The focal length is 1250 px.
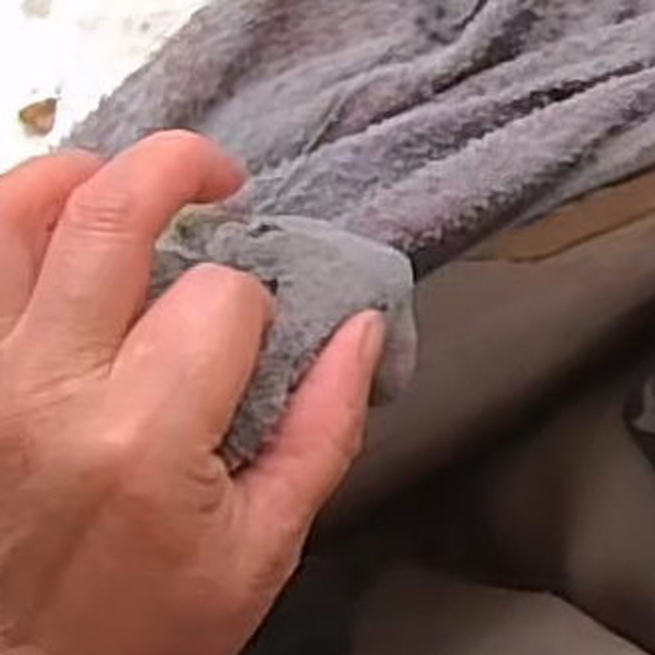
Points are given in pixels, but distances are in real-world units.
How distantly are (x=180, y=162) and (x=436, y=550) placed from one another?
86.9 centimetres

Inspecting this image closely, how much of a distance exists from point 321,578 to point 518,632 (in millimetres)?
157

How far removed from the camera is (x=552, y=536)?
86.0 cm

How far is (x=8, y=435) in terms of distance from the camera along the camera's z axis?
0.242 metres

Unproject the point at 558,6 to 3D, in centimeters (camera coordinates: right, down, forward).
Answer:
(7.2, -10.0, 39.2)

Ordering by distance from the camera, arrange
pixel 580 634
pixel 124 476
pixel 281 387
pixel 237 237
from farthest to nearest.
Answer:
pixel 580 634
pixel 237 237
pixel 281 387
pixel 124 476

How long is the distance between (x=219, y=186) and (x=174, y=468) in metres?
0.070

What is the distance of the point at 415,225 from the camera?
0.352 m

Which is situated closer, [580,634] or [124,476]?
[124,476]

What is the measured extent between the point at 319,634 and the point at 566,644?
0.200 metres

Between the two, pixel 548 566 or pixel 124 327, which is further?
pixel 548 566

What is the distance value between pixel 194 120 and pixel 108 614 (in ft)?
0.582

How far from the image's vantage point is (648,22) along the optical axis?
1.261 feet

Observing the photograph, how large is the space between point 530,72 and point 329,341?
144 mm

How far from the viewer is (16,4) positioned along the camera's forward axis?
0.399 m

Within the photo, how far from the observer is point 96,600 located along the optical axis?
246 mm

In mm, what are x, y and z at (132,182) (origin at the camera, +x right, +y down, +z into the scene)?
(-40, -30, 255)

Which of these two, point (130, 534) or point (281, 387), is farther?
point (281, 387)

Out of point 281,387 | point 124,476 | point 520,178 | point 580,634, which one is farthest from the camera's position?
point 580,634

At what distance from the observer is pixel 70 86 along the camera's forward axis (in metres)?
0.393

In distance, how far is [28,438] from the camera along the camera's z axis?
0.789 ft

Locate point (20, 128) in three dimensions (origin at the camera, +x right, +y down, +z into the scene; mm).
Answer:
(-96, -62, 386)

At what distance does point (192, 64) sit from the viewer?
0.373 m
